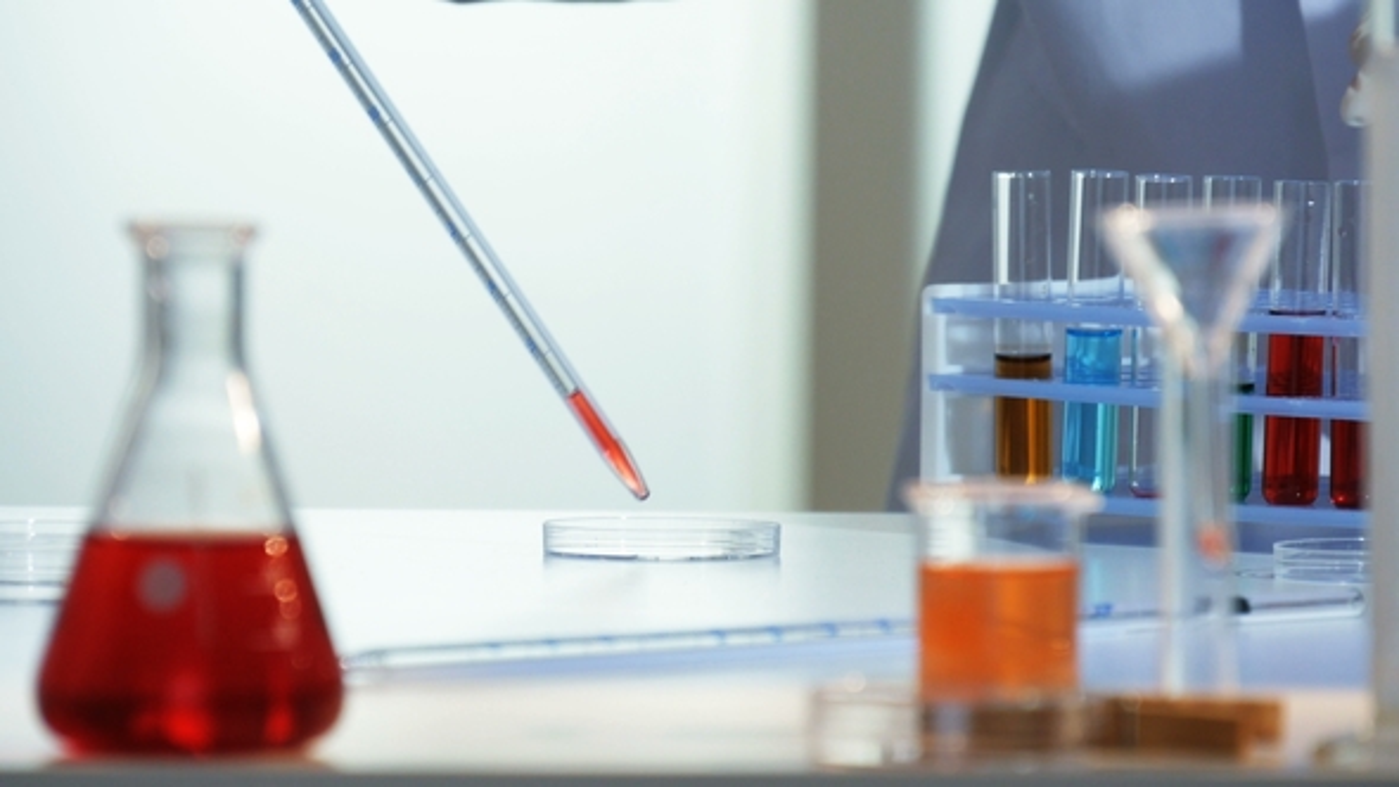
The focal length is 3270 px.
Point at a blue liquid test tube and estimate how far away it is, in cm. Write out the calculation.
Pixel: (1091, 337)
Opposite edges: (1089, 487), (1094, 169)
Span in pixels = √((1094 - 1089)² + (487 - 169)²) = 318 px
Real span ≈ 13.7 cm
Distance from the camera = focal length · real span / span in pixels = 3270 · 13.7 / 318 = 140.9 cm
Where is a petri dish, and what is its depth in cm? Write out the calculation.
Pixel: (660, 539)
Opposite edges: (544, 536), (778, 539)
Span in pixels = √((778 - 544)² + (539 - 536)²) = 234 px
Real span ≈ 9.4 cm
Distance from the camera = focal length · real span / span in pixels = 3270 · 9.4 / 234 = 131.4 cm
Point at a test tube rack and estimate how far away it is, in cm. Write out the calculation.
Pixel: (978, 387)
Opposite edges: (925, 368), (1366, 420)
Span in pixels = √((1366 - 925)² + (420 - 368)²) = 444 px
Real span ≈ 19.3 cm
Distance from the camera = focal length · real span / span in pixels = 3270 · 19.3 / 444 = 142.1 cm
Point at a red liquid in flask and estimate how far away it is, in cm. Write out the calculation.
Pixel: (190, 645)
Opposite edges: (48, 650), (328, 643)
Span in pixels = √((328 - 48)² + (650 - 643)²) = 280 px
Real span ≈ 7.7 cm
Distance from the camera = focal length · real span / span in pixels = 3270 · 7.7 / 280 = 89.9 cm
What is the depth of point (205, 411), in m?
0.93
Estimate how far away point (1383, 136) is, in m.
0.92
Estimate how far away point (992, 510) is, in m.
0.91
